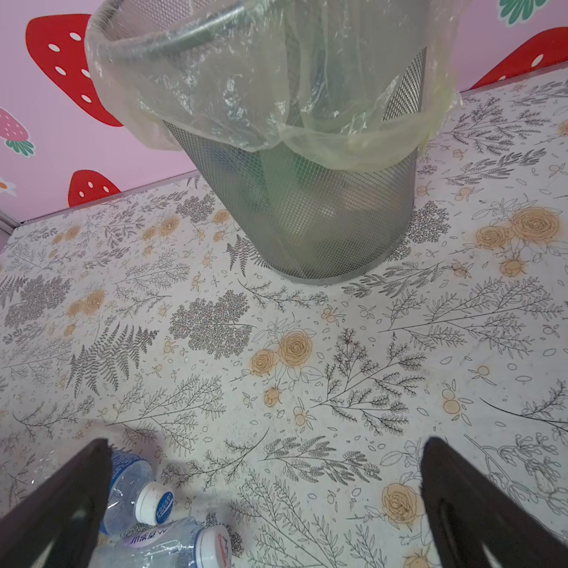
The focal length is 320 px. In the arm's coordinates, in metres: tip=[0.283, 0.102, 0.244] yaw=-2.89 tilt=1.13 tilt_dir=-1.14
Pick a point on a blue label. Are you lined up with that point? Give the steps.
Blue label: pixel (165, 503)
Going straight down, the gripper lands at: (363, 505)
Offset right in the image ≈ -0.180 m
Offset up in the image ≈ 0.001 m
Image right, in the arm's axes = (cos(yaw), sin(yaw)) = (cos(-2.89), sin(-2.89)) = (-0.969, -0.249)
Image up, in the arm's axes = (-sin(yaw), cos(yaw)) = (0.249, -0.969)
Move = offset right * image right + offset up * image up = -0.180 * (-0.969, -0.249) + 0.001 * (0.249, -0.969) = (0.175, 0.044) m
New position = tip + move = (0.283, 0.102) + (0.175, 0.044) = (0.458, 0.146) m
Length of the move = sqrt(0.175^2 + 0.044^2) = 0.180 m
Lined up (within 0.02 m)? 0.180 >= 0.02, so no
